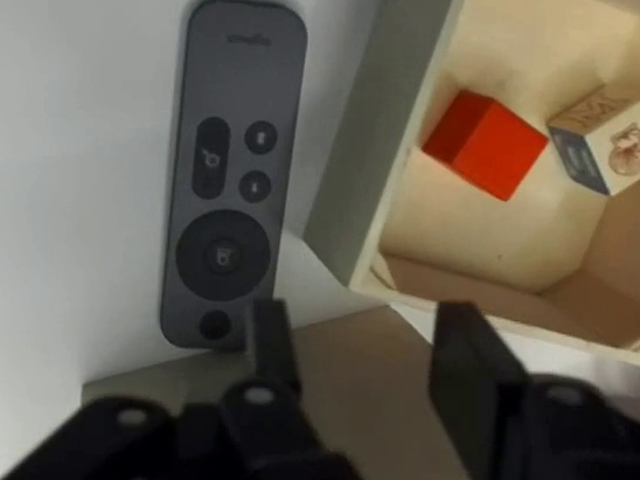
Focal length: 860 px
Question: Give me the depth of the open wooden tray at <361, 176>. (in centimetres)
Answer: 31.6 cm.

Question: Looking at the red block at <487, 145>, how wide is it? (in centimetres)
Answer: 3.9 cm.

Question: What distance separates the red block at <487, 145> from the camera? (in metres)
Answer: 0.327 m.

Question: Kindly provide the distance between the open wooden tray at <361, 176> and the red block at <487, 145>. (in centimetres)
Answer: 5.3 cm.

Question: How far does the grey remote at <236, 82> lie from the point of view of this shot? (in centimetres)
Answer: 33.1 cm.

